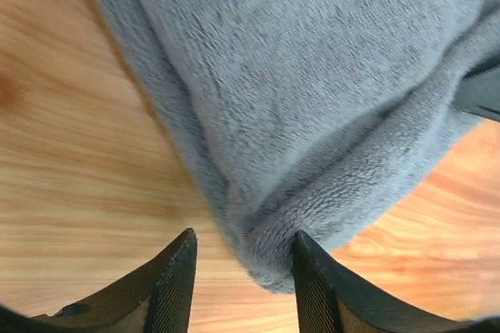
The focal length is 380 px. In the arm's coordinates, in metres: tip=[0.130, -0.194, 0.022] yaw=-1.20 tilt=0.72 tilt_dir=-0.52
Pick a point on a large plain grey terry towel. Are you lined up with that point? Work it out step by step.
Large plain grey terry towel: at (301, 77)
Spot straight below the gripper: (243, 243)
Error right in the picture ~ 0.022 m
Error up in the picture ~ 0.062 m
Picture right, in the arm's axes = (cos(yaw), sin(yaw)) = (cos(-1.20), sin(-1.20)) = (0.362, -0.932)
Picture up, in the arm's axes = (-sin(yaw), cos(yaw)) = (0.932, 0.362)
Move = error right * picture right + error up * picture up = 0.022 * (0.362, -0.932) + 0.062 * (0.932, 0.362) = (0.066, 0.002) m
New position = tip + move = (0.130, -0.194) + (0.066, 0.002) = (0.196, -0.192) m
Length of the move = sqrt(0.066**2 + 0.002**2) = 0.066 m
Lined up (within 0.02 m)? 0.066 >= 0.02, so no
